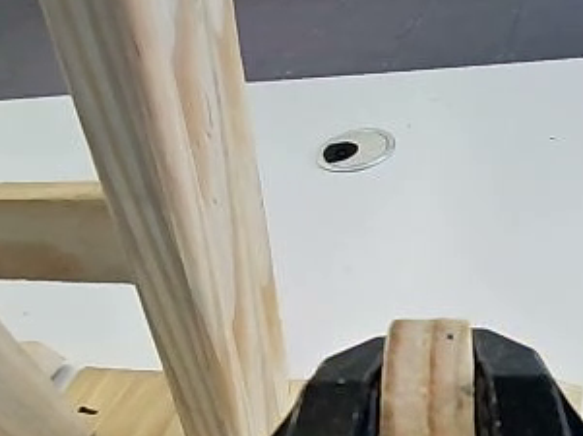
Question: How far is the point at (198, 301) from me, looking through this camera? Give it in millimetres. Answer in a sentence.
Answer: From the viewpoint of this photo, the point at (198, 301) is 139 mm away.

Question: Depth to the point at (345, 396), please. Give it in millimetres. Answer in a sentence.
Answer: Relative to the camera, the point at (345, 396) sits at a depth of 71 mm.

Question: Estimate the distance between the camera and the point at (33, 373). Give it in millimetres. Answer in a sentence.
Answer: The depth of the point at (33, 373) is 256 mm.

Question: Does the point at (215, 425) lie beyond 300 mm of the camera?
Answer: no

